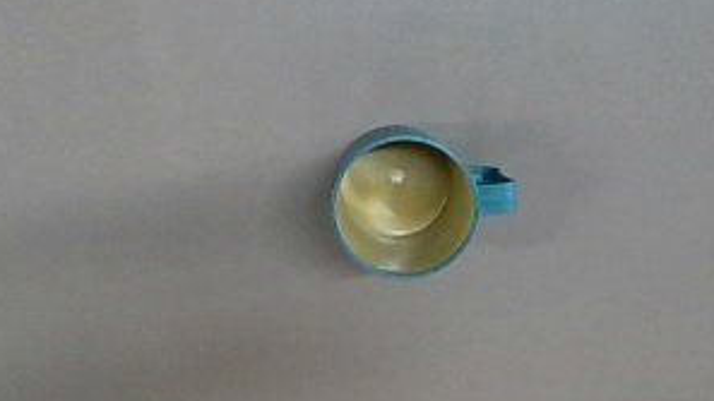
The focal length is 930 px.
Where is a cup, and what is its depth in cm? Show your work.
Pixel: (407, 205)
Opposite edges: (382, 275), (447, 146)
Size in pixels = sqrt((447 - 382)^2 + (275 - 146)^2) = 144 px
Real size ≈ 9.3 cm
Depth = focal length * real size / size in pixels = 930 * 9.3 / 144 = 60.1 cm
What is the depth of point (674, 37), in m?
0.591
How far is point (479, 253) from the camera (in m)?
0.626
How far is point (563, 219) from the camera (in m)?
0.619
